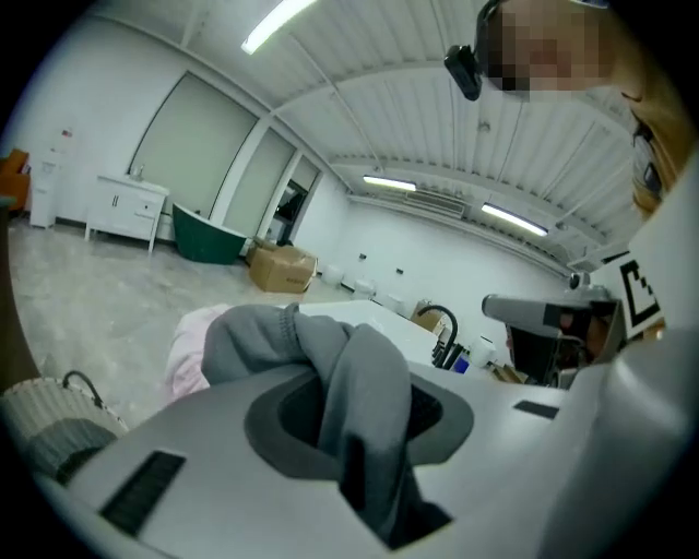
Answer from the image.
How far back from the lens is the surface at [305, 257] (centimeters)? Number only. 247.1
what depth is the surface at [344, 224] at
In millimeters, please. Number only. 4881
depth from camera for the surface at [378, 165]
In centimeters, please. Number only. 269.6
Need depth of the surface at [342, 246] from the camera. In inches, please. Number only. 190.4
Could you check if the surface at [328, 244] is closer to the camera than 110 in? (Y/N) N
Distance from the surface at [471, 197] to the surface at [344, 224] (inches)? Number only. 134.1
